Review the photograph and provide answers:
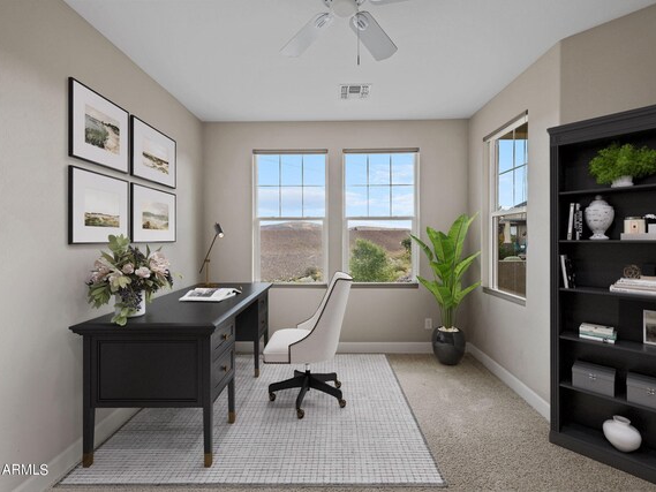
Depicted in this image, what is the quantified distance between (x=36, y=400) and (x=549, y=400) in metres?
3.25

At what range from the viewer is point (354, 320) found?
13.0ft

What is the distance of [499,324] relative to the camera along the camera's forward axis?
325 centimetres

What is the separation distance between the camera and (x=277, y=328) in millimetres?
3995

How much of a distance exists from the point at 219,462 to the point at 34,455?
0.93 m

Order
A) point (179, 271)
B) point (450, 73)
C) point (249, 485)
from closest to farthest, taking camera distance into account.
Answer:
point (249, 485)
point (450, 73)
point (179, 271)

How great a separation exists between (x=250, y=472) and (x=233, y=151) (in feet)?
10.6

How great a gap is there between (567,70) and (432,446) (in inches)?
106

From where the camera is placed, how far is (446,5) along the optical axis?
1.99 metres

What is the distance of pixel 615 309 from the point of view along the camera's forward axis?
2.11 meters

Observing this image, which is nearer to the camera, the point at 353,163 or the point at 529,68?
the point at 529,68

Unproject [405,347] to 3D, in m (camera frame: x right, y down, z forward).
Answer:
(0.90, 1.17, 3.94)

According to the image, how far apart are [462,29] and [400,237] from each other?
224 cm

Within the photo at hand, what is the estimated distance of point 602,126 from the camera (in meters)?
1.98

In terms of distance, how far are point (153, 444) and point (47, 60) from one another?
234 cm

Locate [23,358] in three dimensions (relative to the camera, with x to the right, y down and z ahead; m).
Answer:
(-1.51, 0.56, 1.73)

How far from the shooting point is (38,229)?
1825mm

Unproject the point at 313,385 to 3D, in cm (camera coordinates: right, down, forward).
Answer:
(-12, 112, 276)

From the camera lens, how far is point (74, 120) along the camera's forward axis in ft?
6.63

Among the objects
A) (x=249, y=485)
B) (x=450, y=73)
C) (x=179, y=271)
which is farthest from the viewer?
(x=179, y=271)

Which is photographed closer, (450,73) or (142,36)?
(142,36)

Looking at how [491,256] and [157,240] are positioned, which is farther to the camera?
[491,256]

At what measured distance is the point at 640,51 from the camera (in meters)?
2.05
